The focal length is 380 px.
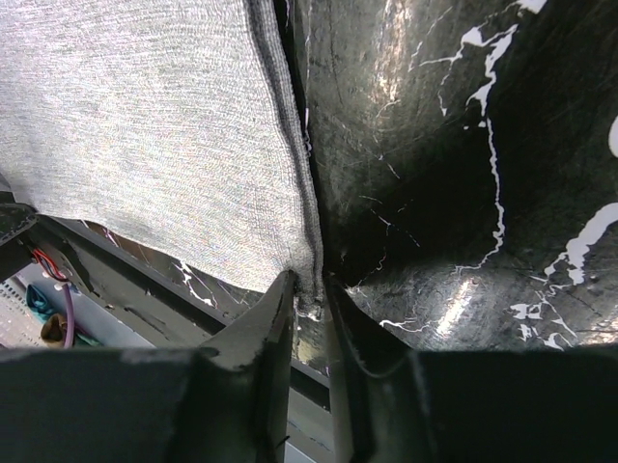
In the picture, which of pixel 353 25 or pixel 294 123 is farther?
pixel 294 123

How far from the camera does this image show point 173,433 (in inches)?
1.58

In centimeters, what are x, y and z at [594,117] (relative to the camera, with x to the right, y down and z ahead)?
(5.3, -2.2, 7.0)

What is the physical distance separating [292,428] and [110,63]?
285mm

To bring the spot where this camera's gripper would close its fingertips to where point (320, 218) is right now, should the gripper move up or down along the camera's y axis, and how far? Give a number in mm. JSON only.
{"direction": "up", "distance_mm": 25}

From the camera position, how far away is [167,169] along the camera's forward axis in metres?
0.16

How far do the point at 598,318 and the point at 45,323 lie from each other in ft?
2.54

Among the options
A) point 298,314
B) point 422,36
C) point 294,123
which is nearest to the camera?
point 422,36

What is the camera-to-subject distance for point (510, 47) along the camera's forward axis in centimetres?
7.1

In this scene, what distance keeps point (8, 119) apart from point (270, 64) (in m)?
0.21

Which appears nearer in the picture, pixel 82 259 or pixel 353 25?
pixel 353 25

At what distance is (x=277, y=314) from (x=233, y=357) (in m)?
0.03

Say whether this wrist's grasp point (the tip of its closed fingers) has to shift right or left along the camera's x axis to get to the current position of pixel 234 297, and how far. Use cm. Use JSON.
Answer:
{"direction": "left", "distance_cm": 4.3}

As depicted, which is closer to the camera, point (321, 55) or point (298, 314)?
point (321, 55)

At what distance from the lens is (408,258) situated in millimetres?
120

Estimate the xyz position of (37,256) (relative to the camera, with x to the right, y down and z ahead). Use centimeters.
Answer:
(-28.7, 2.1, 39.0)

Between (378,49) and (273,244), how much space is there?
0.267ft

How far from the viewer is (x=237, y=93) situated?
0.360 feet

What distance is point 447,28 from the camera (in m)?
0.07

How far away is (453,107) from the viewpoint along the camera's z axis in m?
0.08

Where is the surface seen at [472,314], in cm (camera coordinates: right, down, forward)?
(5.1, 2.5, 12.0)

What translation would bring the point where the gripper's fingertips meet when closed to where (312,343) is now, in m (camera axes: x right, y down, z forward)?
(0.002, 0.036, 0.046)

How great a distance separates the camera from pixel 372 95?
92 millimetres

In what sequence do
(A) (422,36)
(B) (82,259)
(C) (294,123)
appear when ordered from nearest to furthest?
(A) (422,36) < (C) (294,123) < (B) (82,259)

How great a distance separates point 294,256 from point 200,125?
5.7 cm

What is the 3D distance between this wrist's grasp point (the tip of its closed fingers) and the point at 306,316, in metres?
0.04

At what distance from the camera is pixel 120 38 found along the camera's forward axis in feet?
0.41
